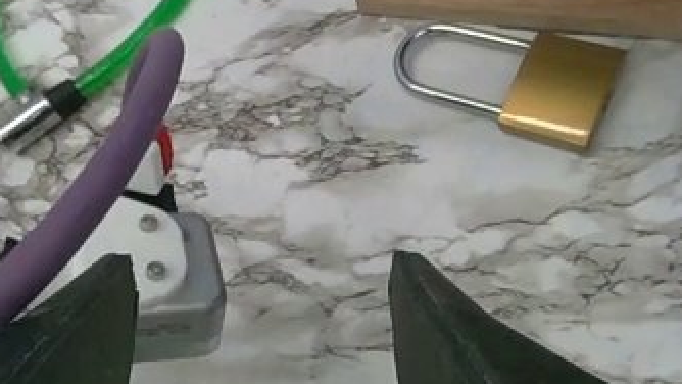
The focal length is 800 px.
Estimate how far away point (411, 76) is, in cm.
44.3
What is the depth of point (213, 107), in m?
0.479
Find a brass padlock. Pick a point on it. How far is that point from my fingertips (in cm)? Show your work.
Where the fingertips would meet: pixel (260, 276), depth ≈ 14.9 cm
Brass padlock: pixel (562, 88), depth ≈ 39.2 cm
Forward = object depth - fingertip depth = 39.2 - 14.9 = 24.3 cm
Right of the fingertips ≈ 13.8 cm
Down from the fingertips ≈ -5.9 cm
Total distance = √(forward² + right² + down²) = √(24.3² + 13.8² + (-5.9)²) = 28.6 cm
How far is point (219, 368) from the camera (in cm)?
40.6
